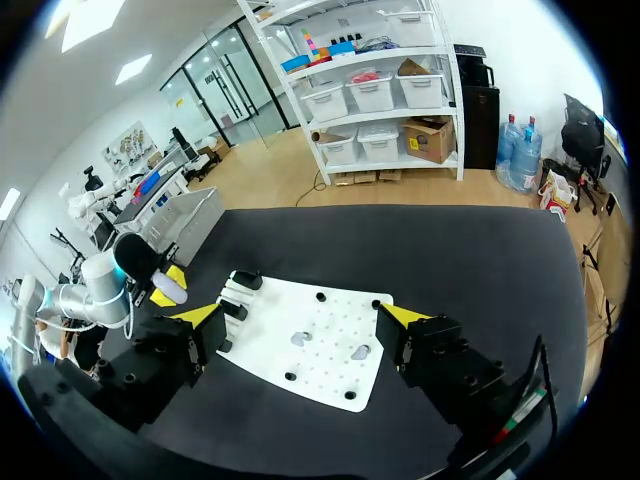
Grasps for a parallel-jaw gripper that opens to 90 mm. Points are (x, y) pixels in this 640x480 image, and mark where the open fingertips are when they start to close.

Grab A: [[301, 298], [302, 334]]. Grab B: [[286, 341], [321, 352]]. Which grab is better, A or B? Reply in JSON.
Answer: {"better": "B", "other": "finger_hits_object"}

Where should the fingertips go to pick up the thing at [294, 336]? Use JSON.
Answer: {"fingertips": [[283, 345], [325, 338]]}

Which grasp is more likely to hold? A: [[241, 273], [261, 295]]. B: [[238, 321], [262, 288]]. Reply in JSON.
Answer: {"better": "A", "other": "finger_hits_object"}

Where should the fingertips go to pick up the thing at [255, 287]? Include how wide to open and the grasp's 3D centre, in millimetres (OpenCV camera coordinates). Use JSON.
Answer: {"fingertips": [[247, 269], [257, 297]], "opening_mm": 70, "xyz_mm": [-96, 85, 351]}

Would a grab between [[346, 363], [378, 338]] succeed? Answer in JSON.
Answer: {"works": false, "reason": "slips"}

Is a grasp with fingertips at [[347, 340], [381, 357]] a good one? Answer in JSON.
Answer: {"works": true}

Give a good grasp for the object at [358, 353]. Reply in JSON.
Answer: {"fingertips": [[346, 341], [379, 360]]}

